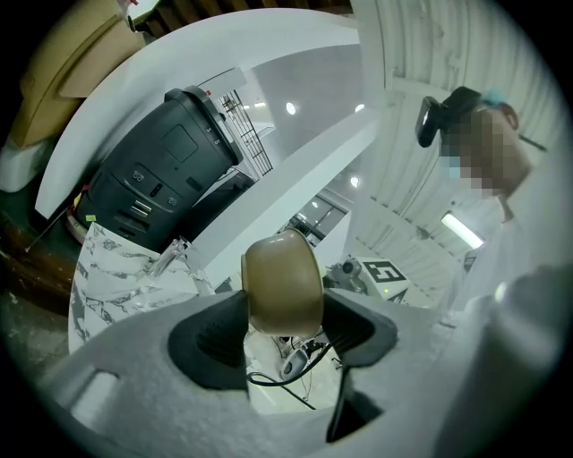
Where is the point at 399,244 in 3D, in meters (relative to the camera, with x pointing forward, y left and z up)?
(2.335, -2.385, -0.376)

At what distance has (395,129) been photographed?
1.066 m

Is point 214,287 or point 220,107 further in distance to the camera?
point 220,107

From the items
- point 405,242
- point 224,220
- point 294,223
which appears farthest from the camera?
point 294,223

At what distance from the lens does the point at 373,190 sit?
2028 millimetres

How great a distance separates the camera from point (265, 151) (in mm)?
5151

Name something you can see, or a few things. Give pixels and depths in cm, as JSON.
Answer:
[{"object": "tan bowl", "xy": [283, 284], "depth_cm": 10.5}]

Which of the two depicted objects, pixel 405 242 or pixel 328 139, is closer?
pixel 328 139

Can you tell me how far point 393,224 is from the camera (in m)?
2.164

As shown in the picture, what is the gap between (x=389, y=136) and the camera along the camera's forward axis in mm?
1164

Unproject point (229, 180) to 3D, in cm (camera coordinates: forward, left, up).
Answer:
(111.7, 50.3, 41.6)

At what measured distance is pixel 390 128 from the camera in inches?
42.57

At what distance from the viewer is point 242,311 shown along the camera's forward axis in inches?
3.85

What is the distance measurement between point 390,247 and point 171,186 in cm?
372.6

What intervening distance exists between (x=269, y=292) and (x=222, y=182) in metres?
1.265

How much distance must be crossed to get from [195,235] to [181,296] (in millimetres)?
581

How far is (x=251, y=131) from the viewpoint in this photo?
4.698 metres

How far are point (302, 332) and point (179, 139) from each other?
79.3 centimetres
